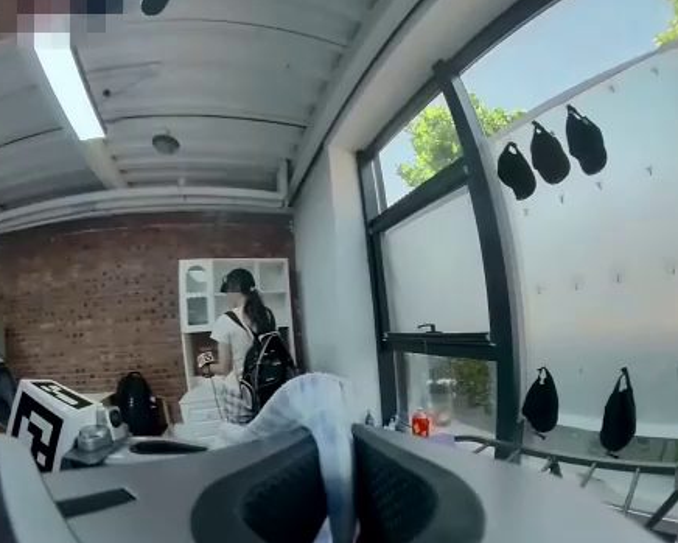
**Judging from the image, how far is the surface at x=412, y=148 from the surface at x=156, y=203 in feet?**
7.5 feet

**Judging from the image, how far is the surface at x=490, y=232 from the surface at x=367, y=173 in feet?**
4.0 feet

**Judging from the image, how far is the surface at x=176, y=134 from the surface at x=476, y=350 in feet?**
8.6 feet

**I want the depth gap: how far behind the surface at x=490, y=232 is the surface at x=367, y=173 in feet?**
3.2 feet

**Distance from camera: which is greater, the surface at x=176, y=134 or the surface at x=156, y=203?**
the surface at x=156, y=203

